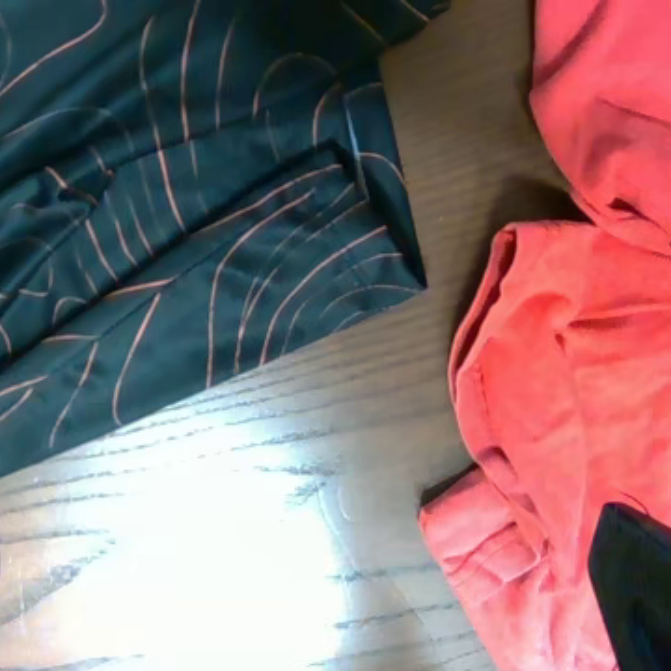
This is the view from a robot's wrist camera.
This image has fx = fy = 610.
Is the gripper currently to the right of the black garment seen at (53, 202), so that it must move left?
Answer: yes
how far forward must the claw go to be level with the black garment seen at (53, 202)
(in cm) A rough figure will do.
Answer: The black garment seen at (53, 202) is 16cm ahead.
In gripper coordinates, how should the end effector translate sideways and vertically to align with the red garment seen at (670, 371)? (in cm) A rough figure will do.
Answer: The gripper should go 15cm to the right and 4cm down.
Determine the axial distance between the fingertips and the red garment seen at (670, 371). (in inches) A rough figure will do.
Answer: Approx. 6in.
